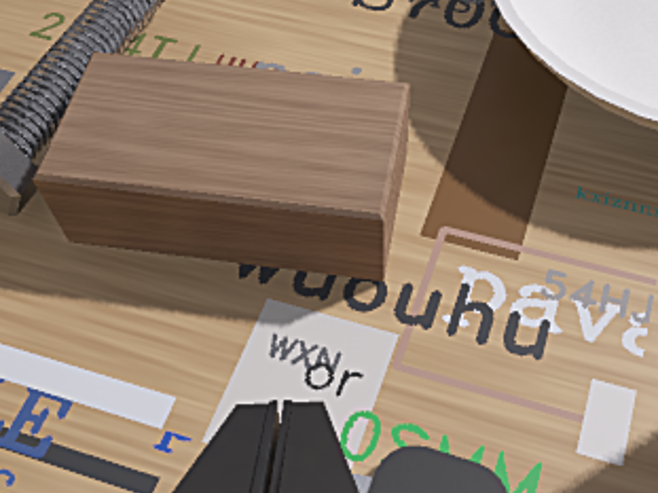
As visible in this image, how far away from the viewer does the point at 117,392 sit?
0.487 ft

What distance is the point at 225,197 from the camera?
14.6cm

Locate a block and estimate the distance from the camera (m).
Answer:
[229, 163], 0.151 m

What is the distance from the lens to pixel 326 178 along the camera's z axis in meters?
0.147

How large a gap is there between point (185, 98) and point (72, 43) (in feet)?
0.126

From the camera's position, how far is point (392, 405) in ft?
0.470

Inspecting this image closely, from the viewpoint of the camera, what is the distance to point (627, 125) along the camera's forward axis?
179mm

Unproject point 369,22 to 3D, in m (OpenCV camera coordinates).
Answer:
(0.010, -0.054, 0.203)

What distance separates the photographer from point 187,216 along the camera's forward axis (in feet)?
0.500

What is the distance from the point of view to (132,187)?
0.149 m

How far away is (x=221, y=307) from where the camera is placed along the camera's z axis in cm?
15.8

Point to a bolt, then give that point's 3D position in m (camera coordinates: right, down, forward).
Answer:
(45, 94), at (-0.059, -0.031, 0.176)

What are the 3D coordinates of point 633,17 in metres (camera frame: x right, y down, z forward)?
(0.072, -0.054, 0.193)
